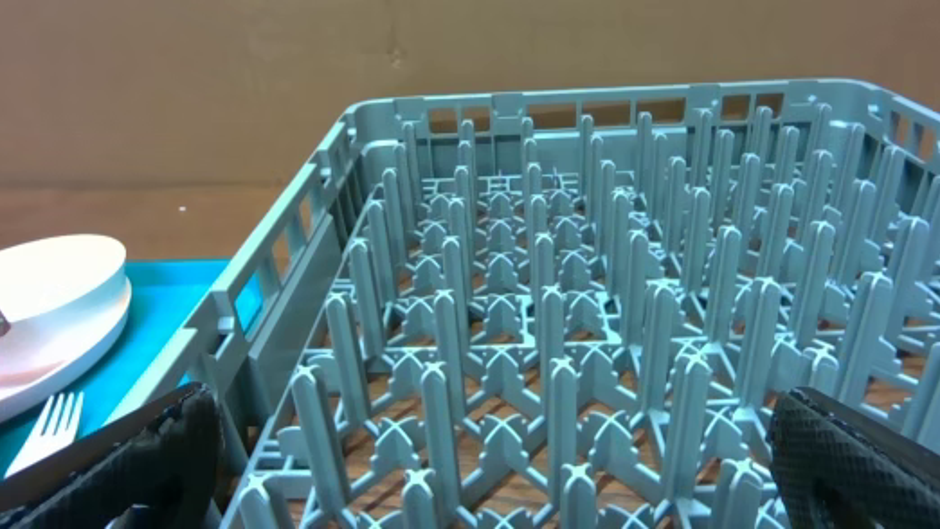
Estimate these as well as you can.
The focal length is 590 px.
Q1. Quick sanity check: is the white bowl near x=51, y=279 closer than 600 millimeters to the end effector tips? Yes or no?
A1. yes

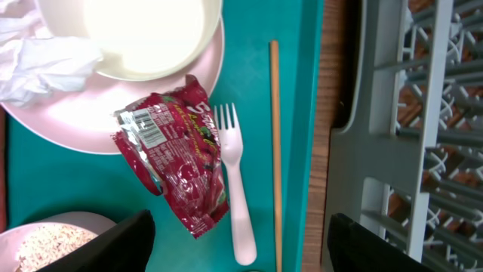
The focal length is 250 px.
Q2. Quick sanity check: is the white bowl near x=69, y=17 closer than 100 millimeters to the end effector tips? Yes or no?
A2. no

